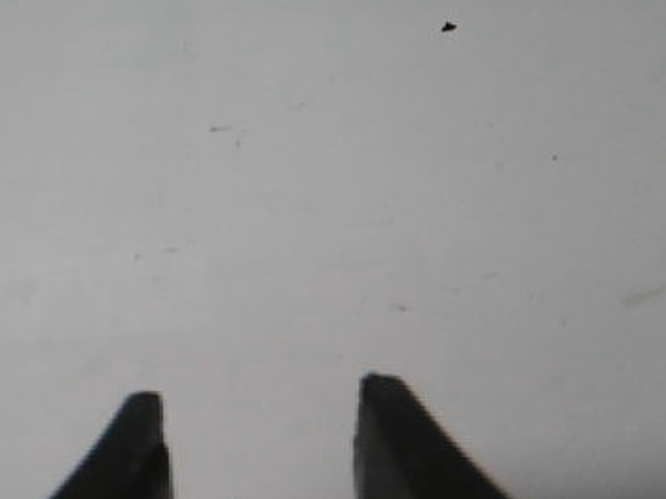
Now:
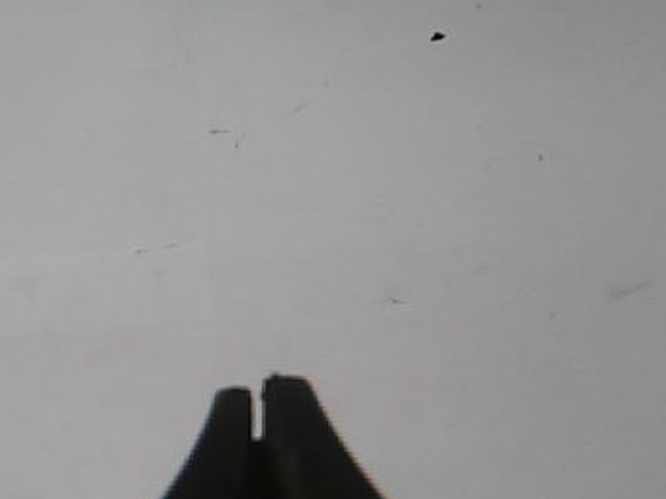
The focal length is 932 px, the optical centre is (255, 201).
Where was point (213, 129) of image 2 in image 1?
[213, 127]
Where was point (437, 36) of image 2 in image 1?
[448, 27]
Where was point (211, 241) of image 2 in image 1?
[212, 247]
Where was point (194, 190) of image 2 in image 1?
[194, 192]
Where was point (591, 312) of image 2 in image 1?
[603, 319]
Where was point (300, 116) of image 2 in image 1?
[304, 113]
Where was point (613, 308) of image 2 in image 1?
[626, 315]
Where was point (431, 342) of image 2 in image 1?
[440, 352]
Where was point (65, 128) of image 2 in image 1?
[57, 125]
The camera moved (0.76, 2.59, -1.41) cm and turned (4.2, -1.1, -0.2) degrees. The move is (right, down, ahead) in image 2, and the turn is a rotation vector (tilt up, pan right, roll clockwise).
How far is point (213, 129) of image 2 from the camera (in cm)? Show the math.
Match in image 1: (213, 127)
Lens distortion: small
Without the rotation = (213, 127) rotated by (-4.2, 1.1, 0.2) degrees = (231, 195)
Shift in y = 195 - 129 = 66 px
Pixels from centre = 195 - 201 = -6 px
Depth = (focal length × move down - pixels from centre × move ahead) / shift = (932 × 2.59 - (-6) × (-1.41)) / 66 = (2413.88 - 8.46) / 66 = 2405.42 / 66 = 36.4 cm
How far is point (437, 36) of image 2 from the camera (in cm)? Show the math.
Match in image 1: (448, 27)
Lens distortion: small
Without the rotation = (448, 27) rotated by (-4.2, 1.1, 0.2) degrees = (465, 97)
Shift in y = 97 - 36 = 61 px
Pixels from centre = 97 - 201 = -104 px
Depth = (focal length × move down - pixels from centre × move ahead) / shift = (932 × 2.59 - (-104) × (-1.41)) / 61 = (2413.88 - 146.64) / 61 = 2267.24 / 61 = 37.2 cm
